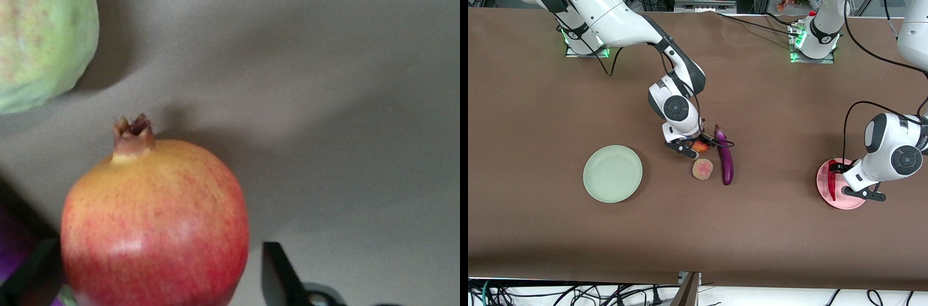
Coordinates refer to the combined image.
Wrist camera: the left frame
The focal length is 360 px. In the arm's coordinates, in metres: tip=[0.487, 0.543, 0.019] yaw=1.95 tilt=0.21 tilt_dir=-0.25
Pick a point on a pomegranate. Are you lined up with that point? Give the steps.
Pomegranate: at (156, 237)
Going straight down, the gripper lands at: (172, 222)
Offset right in the picture ≈ 0.006 m (measured in the arm's xy plane; from this camera angle, the point appears left of the landing spot)
Offset up in the picture ≈ 0.037 m (measured in the arm's xy plane; from this camera angle, the point appears below the landing spot)
Picture right, in the arm's axes = (cos(yaw), sin(yaw)) = (cos(1.95), sin(1.95)) = (-0.370, 0.929)
Picture up, in the arm's axes = (-sin(yaw), cos(yaw)) = (-0.929, -0.370)
Move = offset right × picture right + offset up × picture up = 0.006 × (-0.370, 0.929) + 0.037 × (-0.929, -0.370) = (-0.037, -0.008) m
New position = tip + move = (0.487, 0.543) + (-0.037, -0.008) = (0.450, 0.535) m
Length of the move = √((-0.037)² + (-0.008)²) = 0.038 m
Lined up (within 0.02 m)? 0.038 ≥ 0.02, so no
